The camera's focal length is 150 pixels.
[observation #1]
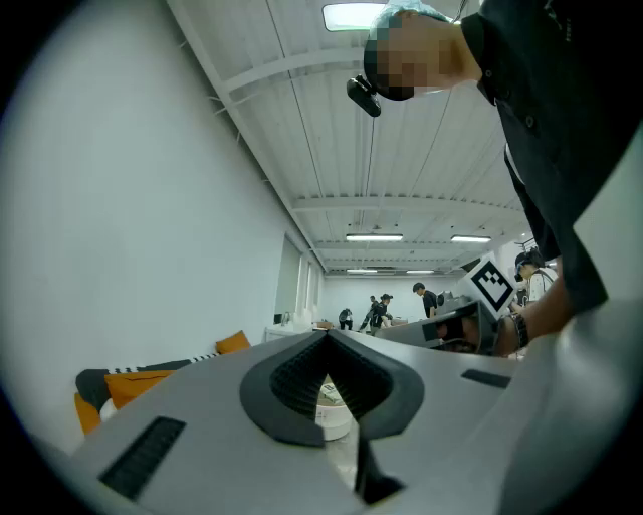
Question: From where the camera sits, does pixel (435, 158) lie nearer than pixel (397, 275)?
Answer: Yes

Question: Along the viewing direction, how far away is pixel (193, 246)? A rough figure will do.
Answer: 0.9 metres.

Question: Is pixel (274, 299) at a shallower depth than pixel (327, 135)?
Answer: No

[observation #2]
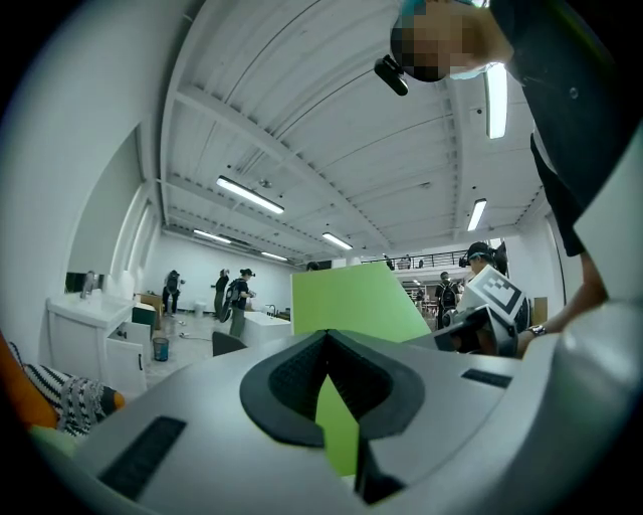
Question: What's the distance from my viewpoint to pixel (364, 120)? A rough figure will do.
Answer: I'd say 1.2 metres.

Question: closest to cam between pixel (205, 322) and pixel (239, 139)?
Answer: Should be pixel (239, 139).

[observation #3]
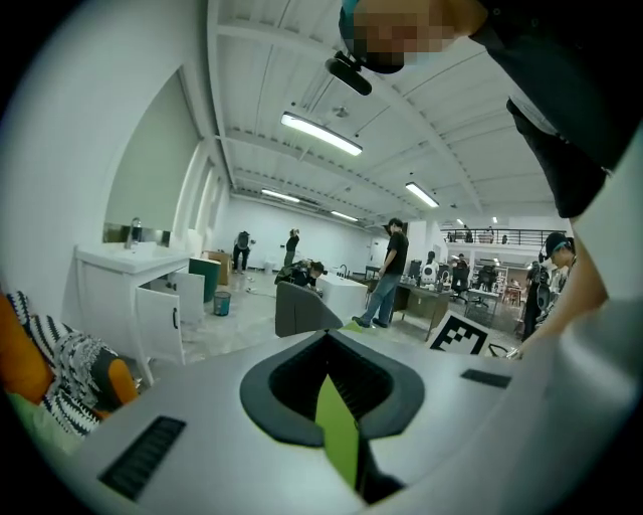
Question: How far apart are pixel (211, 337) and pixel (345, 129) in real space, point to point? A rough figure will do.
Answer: Roughly 3.1 metres in a straight line.

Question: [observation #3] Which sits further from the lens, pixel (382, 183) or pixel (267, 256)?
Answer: Pixel (267, 256) is more distant.

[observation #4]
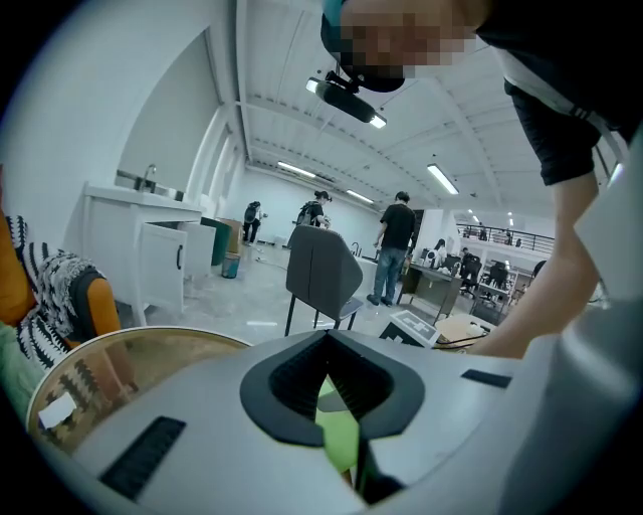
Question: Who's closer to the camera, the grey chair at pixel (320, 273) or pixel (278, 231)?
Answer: The grey chair at pixel (320, 273).

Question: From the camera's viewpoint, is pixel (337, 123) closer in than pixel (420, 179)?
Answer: Yes

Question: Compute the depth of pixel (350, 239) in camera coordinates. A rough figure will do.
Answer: Its depth is about 4.8 metres.

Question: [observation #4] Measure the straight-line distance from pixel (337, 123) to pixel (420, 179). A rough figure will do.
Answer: Best guess: 2.5 metres.

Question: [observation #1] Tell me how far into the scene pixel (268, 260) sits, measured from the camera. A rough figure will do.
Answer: Looks like 2.1 metres.

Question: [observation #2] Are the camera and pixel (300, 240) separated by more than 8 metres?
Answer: No

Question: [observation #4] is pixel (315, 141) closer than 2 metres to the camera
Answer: No

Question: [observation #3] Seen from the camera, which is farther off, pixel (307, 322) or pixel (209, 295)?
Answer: Pixel (209, 295) is deeper.

